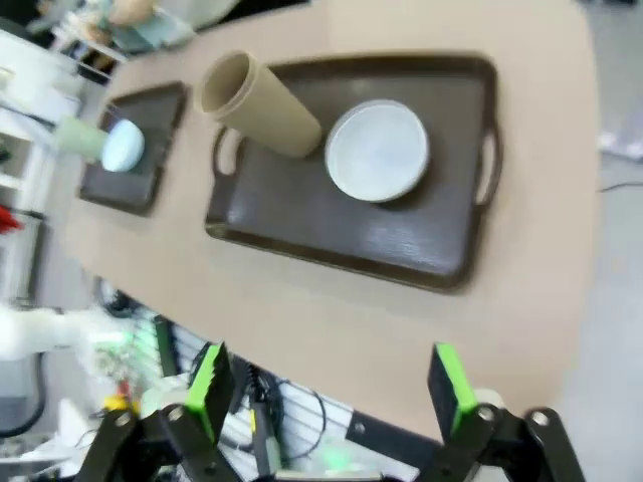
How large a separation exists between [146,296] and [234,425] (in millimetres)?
340

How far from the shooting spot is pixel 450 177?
384mm

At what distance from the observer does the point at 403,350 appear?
1.325ft

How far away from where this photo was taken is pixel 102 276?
78.3 centimetres

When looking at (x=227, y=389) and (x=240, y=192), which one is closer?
(x=227, y=389)

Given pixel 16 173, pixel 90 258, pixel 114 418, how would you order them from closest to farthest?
pixel 114 418
pixel 90 258
pixel 16 173

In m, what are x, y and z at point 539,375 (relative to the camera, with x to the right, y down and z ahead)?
(0.230, 0.125, 0.310)

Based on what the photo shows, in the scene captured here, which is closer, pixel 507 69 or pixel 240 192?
pixel 507 69

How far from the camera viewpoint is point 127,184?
0.717 m

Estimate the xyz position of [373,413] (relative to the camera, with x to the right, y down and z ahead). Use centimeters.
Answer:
(7.3, 19.7, 41.4)

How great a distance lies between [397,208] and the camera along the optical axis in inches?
16.61

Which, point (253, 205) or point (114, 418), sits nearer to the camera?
point (114, 418)

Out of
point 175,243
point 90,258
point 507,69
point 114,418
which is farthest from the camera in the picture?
point 90,258

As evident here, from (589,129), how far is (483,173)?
0.137 meters

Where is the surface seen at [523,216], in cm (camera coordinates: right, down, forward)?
(22.1, -3.8, 34.0)

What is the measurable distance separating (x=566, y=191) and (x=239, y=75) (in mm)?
386

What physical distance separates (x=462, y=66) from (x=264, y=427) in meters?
0.644

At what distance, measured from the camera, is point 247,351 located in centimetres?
54.5

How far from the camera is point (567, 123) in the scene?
0.313 metres

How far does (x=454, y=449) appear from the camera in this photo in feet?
0.268

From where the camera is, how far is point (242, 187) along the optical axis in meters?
0.572

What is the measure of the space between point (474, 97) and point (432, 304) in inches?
9.73

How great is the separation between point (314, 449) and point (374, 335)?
1.032 ft
